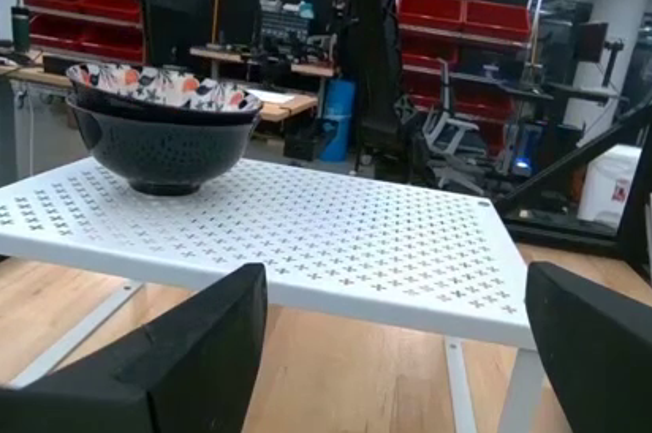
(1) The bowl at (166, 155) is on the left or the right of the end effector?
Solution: left
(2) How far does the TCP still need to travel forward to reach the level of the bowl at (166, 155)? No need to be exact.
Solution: 19 centimeters
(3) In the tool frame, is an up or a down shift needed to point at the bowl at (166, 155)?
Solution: down
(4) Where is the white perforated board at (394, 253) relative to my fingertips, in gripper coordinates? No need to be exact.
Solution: 1 centimeter to the right, 7 centimeters down, 17 centimeters forward
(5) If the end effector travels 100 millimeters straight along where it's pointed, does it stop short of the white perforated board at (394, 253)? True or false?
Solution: true
